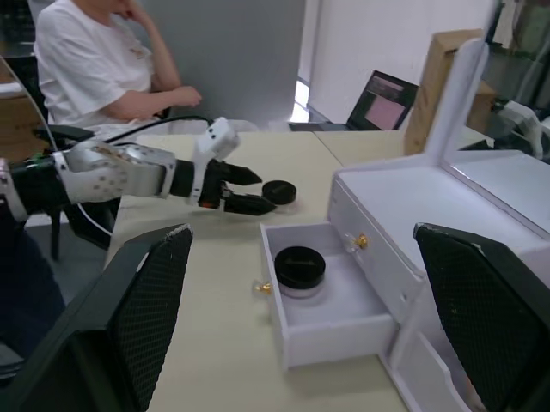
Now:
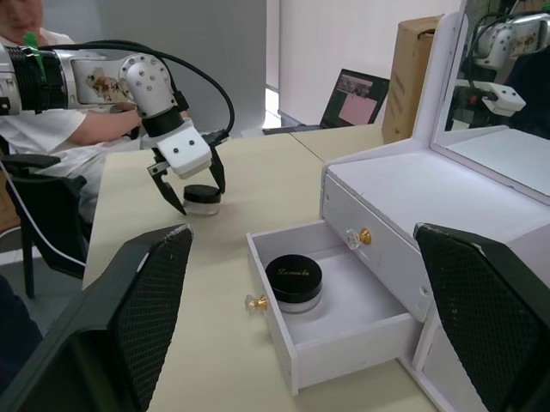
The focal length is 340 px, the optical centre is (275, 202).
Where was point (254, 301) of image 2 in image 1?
[260, 286]
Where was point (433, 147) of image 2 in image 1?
[443, 164]
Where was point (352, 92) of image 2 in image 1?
[382, 95]
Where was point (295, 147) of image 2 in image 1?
[316, 146]
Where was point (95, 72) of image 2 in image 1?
moved
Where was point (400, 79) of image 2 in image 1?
[426, 92]
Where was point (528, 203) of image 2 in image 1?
[517, 229]
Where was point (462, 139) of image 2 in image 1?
[473, 160]
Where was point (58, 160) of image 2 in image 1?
[92, 134]
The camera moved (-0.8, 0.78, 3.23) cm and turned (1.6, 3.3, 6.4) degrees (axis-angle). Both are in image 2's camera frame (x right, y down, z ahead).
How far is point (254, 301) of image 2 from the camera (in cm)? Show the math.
In image 1: (260, 286)
Lens distortion: small
Without the rotation = (260, 286) rotated by (-1.6, -3.3, -6.4) degrees = (250, 299)
Parallax in x = 250 - 254 = -4 px, too small to triangulate
Depth by eye ≈ 31.3 cm
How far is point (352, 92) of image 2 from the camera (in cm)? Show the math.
In image 1: (382, 95)
Lens distortion: small
Without the rotation = (382, 95) rotated by (-1.6, -3.3, -6.4) degrees = (348, 97)
Parallax in y = 97 - 92 = 5 px, too small to triangulate
Depth by eye ≈ 116.7 cm
